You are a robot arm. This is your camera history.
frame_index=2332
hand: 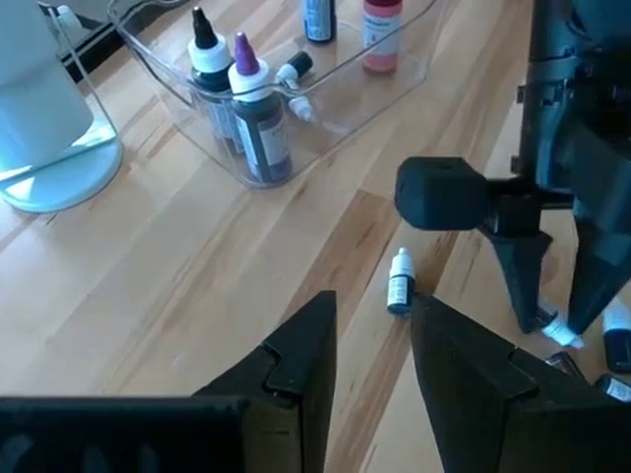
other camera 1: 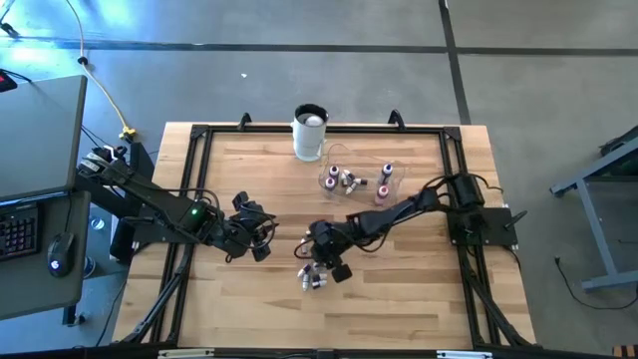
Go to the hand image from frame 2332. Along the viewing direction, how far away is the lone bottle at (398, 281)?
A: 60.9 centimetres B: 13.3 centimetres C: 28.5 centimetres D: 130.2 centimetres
C
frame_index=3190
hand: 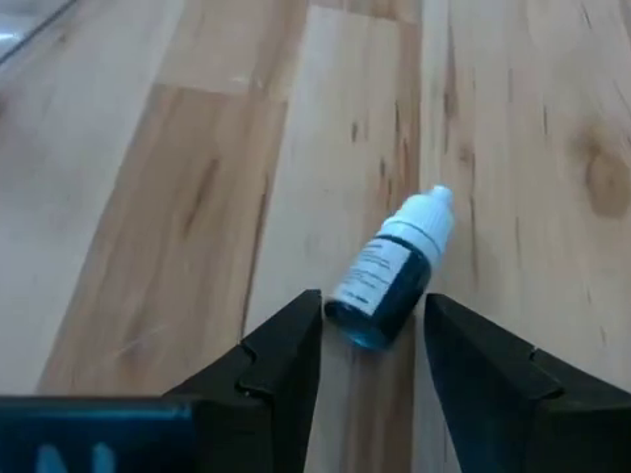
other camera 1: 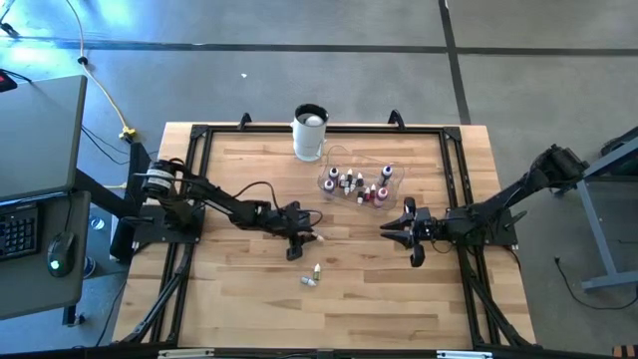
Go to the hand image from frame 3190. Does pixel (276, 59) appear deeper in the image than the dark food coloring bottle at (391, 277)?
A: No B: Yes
B
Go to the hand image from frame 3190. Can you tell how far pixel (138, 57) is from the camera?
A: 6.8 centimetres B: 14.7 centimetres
B
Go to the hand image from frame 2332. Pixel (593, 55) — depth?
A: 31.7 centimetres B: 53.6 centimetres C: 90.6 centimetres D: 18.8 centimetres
D
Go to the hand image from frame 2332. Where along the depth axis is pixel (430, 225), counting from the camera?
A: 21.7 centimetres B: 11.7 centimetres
A
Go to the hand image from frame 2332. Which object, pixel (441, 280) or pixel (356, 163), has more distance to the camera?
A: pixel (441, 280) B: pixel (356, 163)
B
